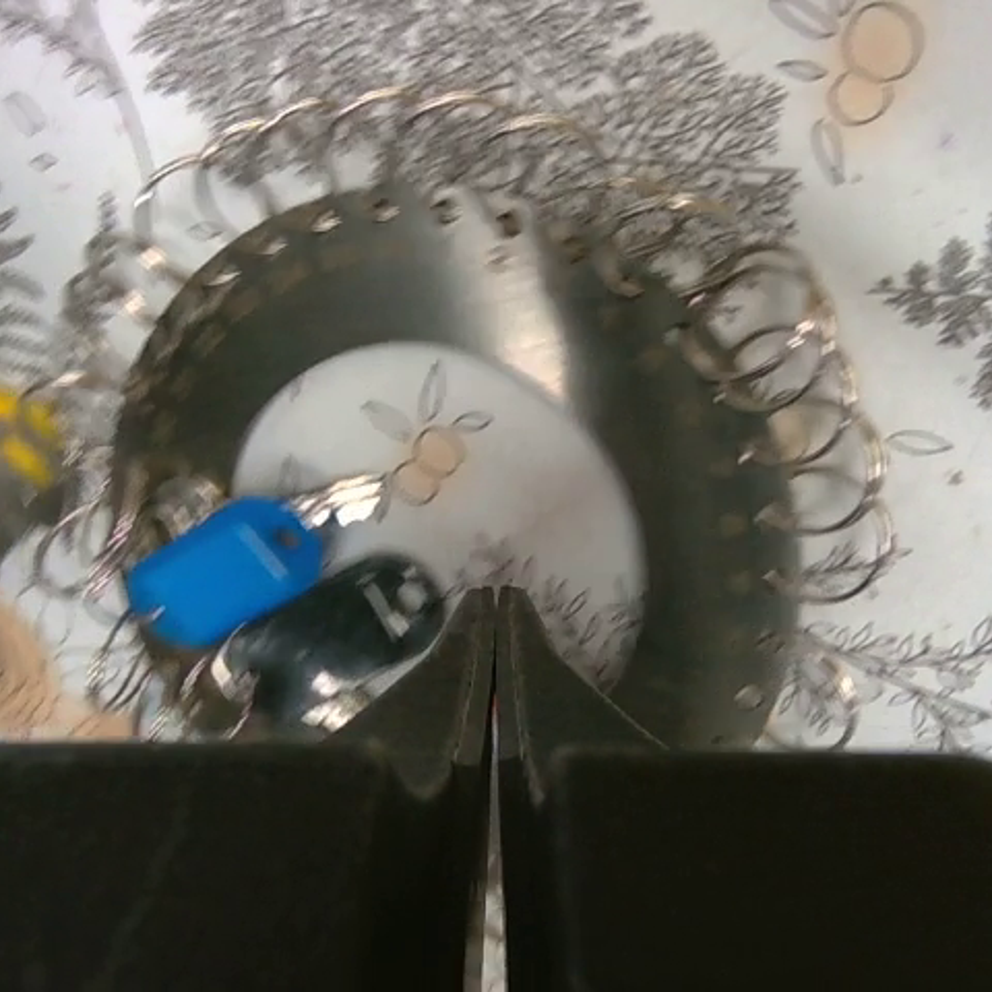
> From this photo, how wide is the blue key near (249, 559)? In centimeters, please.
It measures about 2.2 centimeters.
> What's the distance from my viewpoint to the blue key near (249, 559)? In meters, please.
Looks like 0.156 meters.
